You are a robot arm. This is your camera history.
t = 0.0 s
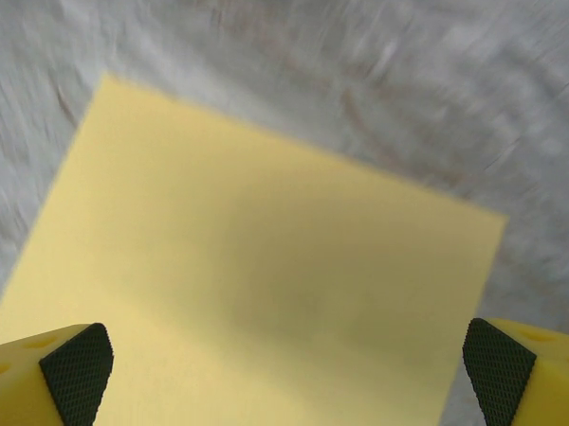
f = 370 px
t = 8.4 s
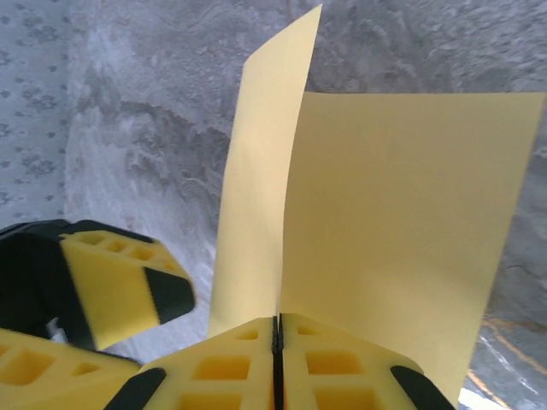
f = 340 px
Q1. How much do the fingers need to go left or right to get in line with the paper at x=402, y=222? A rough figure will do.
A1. right: 5 cm

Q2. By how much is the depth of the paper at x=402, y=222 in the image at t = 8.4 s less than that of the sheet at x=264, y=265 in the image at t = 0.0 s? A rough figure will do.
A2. 4 cm

